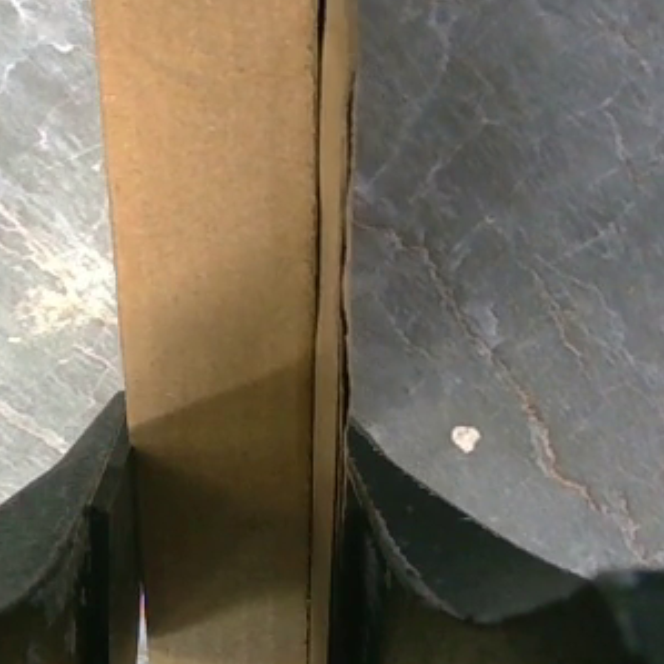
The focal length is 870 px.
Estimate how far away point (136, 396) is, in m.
0.111
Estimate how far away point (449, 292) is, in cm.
19.2
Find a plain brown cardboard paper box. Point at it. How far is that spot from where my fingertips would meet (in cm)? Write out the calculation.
Where the fingertips would meet: pixel (225, 409), depth ≈ 14.9 cm
Plain brown cardboard paper box: pixel (225, 23), depth ≈ 9.1 cm
Ahead = object depth - fingertip depth = 9.1 - 14.9 = -5.8 cm
Right of the fingertips ≈ 0.1 cm
Down from the fingertips ≈ -4.8 cm
Total distance = sqrt(ahead^2 + right^2 + down^2) = sqrt((-5.8)^2 + 0.1^2 + (-4.8)^2) = 7.5 cm
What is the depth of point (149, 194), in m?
0.100
